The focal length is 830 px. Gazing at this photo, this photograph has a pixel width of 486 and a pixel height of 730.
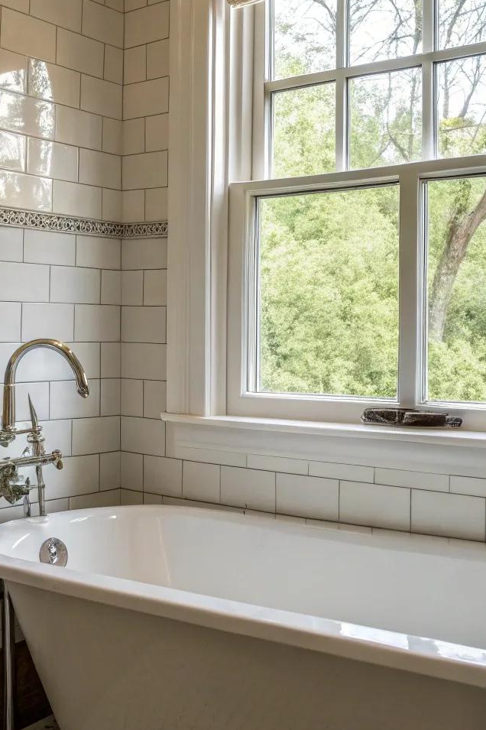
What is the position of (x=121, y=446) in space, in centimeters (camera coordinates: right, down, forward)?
(-44, 29, 304)

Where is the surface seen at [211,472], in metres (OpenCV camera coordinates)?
(-0.10, 0.36, 2.79)

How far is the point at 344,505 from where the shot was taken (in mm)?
2500

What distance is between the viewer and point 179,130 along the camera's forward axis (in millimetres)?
2801

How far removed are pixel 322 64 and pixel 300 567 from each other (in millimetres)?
1585

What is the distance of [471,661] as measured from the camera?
1430 mm

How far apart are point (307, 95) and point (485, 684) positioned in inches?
76.1

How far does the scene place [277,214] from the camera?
275 cm

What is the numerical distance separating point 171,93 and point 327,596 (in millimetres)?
1719

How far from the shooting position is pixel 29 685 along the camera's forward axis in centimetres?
272

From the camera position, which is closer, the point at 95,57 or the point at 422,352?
the point at 422,352

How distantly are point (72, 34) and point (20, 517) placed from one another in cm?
161

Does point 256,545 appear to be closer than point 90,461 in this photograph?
Yes

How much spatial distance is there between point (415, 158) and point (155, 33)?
109 cm

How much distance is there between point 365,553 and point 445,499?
0.88 ft

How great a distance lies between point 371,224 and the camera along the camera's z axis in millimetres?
2529

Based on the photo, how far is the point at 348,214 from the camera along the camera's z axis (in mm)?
2584

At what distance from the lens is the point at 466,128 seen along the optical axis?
7.69 ft

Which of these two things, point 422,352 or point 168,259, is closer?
point 422,352

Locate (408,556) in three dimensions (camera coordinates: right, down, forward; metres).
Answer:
(0.44, 0.51, 2.22)

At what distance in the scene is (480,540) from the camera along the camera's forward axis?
2.25m
